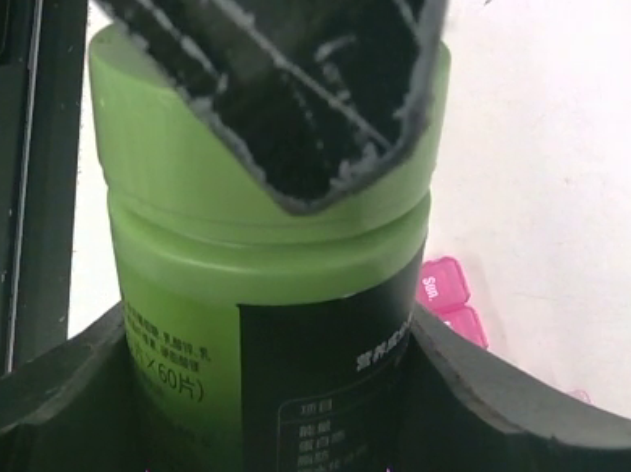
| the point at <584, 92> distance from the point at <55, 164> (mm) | 341 |
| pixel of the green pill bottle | <256, 442> |
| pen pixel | can't see any pen |
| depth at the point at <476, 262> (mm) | 383 |
